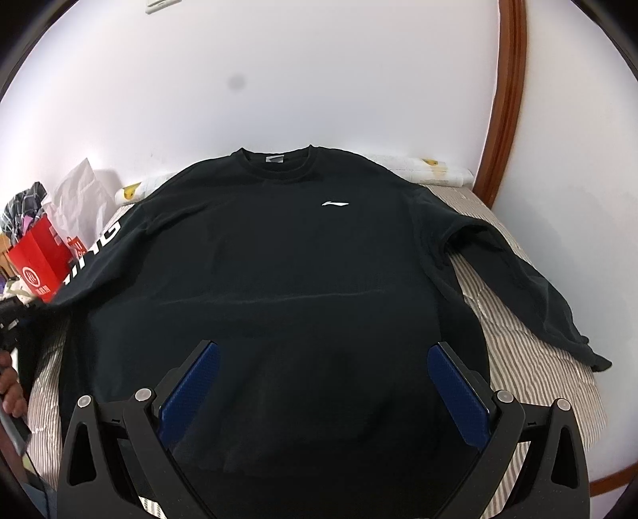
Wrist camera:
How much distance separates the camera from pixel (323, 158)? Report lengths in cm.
46.2 cm
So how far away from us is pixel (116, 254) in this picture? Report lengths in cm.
29.0 cm
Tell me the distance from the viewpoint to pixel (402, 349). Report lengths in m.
0.208 m
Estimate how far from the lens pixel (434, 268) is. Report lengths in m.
0.294 m
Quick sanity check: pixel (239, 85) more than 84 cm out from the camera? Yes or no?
No
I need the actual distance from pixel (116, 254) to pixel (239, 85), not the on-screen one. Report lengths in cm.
39.5 cm
